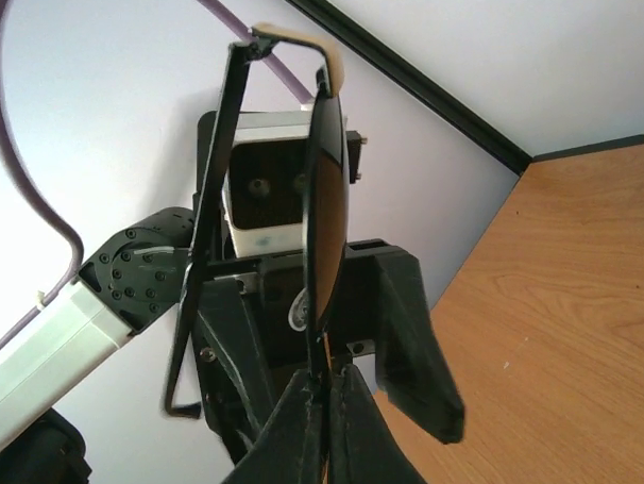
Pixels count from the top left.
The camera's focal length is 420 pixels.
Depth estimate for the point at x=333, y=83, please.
Estimated at 0.086m.
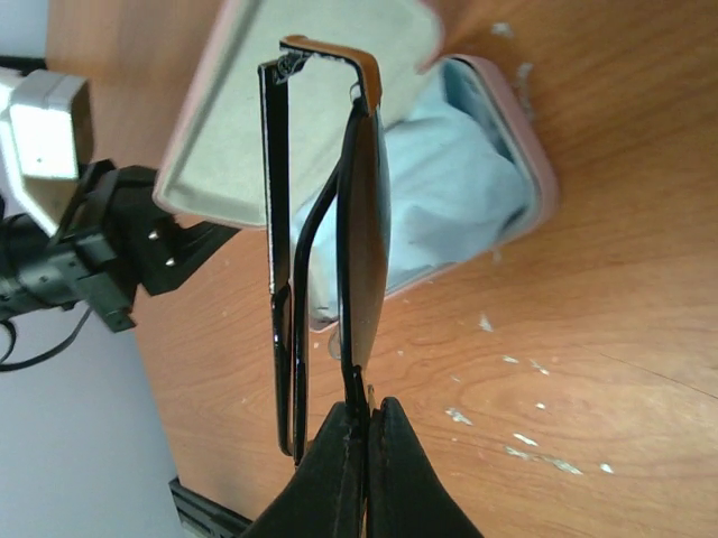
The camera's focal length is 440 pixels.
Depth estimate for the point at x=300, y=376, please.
Estimated at 0.111m.
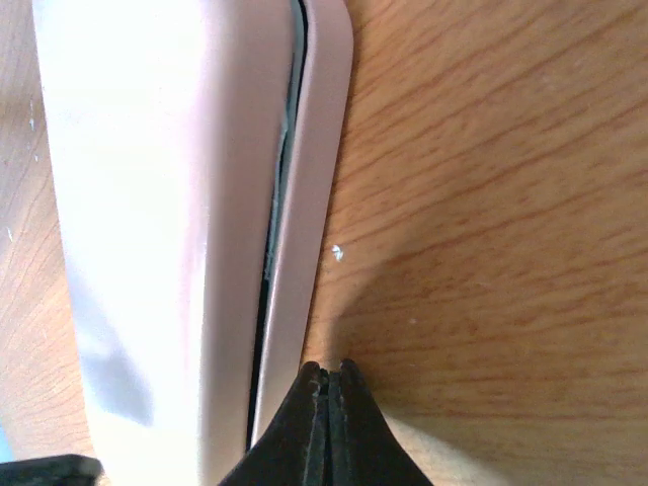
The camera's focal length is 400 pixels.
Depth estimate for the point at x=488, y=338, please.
Estimated at 0.072m.
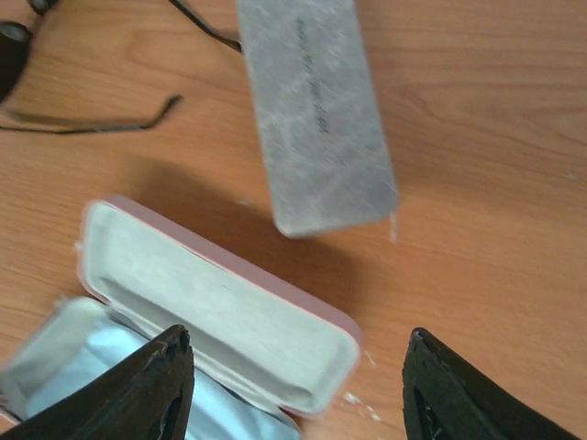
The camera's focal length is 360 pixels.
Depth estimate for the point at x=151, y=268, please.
Estimated at 0.207m.
